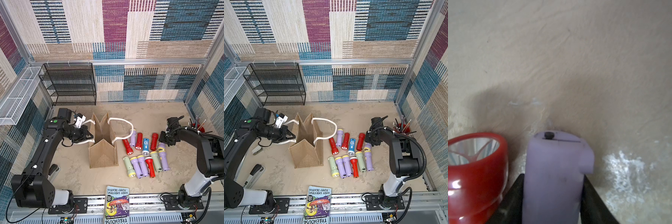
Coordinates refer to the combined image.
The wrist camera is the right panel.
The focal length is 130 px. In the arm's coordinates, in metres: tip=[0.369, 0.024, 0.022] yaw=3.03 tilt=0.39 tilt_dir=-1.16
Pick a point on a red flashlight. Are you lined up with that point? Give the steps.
Red flashlight: pixel (466, 170)
Going straight down, the gripper lands at: (552, 183)
Error right in the picture: about -0.039 m
Error up in the picture: about 0.026 m
Picture right, in the arm's axes = (cos(yaw), sin(yaw)) = (cos(3.03), sin(3.03)) = (-0.994, 0.111)
Picture up, in the arm's axes = (-sin(yaw), cos(yaw)) = (-0.111, -0.994)
Move = error right * picture right + error up * picture up = -0.039 * (-0.994, 0.111) + 0.026 * (-0.111, -0.994) = (0.036, -0.030) m
New position = tip + move = (0.369, 0.024) + (0.036, -0.030) = (0.405, -0.006) m
Distance to move = sqrt(0.036^2 + (-0.030)^2) = 0.047 m
Lined up (within 0.02 m)? 0.047 >= 0.02, so no
